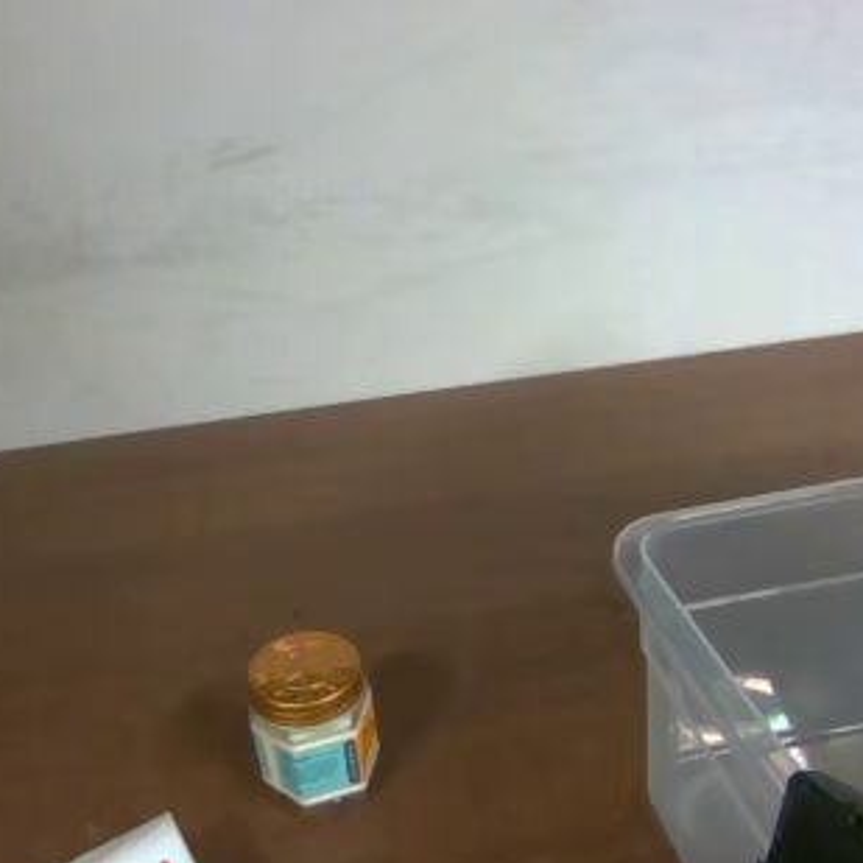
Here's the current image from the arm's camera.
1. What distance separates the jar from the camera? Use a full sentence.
The z-distance from the camera to the jar is 12.1 in.
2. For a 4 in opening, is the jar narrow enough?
yes
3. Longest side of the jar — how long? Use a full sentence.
Along its longest axis, the jar measures 2.4 in.
